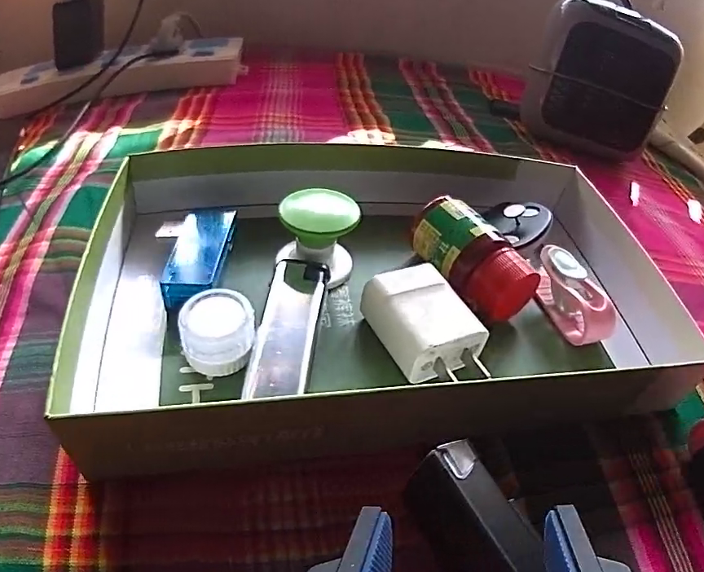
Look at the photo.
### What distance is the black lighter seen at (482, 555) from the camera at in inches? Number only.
4.5

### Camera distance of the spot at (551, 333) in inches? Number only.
8.3

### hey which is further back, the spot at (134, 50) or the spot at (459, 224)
spot at (134, 50)

